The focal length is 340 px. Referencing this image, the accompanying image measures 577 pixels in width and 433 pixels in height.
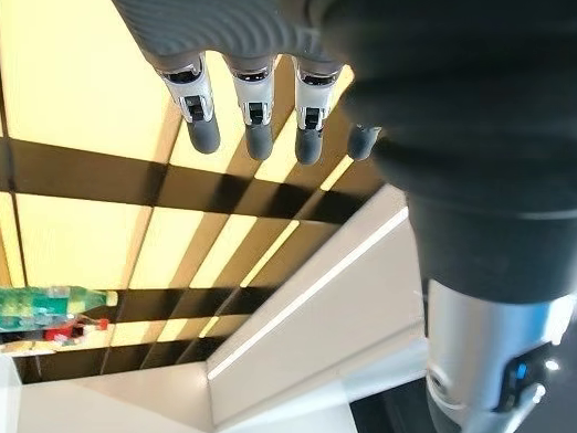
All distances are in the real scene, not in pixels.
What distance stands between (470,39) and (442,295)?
0.179 ft

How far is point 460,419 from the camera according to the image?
0.325 ft

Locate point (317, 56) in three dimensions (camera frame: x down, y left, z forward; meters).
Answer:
(-0.049, -0.009, 0.109)

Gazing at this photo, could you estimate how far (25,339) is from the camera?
67.2 centimetres

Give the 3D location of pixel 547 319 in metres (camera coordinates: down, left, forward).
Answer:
(0.021, -0.053, 0.073)

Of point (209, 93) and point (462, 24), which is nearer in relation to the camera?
point (462, 24)

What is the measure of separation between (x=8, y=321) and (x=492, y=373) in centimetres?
76.6

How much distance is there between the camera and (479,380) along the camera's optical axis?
8.7cm

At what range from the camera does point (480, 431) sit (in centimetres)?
9.9

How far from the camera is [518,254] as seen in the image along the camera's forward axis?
6.4 cm

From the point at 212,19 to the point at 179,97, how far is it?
0.055 metres

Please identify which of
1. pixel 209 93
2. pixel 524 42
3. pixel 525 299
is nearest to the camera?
pixel 524 42

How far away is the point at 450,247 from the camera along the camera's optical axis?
7.1cm

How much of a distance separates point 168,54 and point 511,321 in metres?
0.108

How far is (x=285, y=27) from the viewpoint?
0.292 ft

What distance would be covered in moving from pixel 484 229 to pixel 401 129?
23 mm

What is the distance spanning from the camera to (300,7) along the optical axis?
0.225ft

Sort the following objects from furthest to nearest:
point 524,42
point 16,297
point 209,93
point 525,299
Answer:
point 16,297, point 209,93, point 525,299, point 524,42

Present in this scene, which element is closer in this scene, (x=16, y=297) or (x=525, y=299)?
(x=525, y=299)

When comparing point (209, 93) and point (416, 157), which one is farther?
point (209, 93)

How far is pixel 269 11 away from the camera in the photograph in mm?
85

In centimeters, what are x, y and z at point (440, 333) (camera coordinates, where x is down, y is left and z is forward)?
(3.0, -3.9, 8.9)

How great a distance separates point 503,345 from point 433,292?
0.058 feet
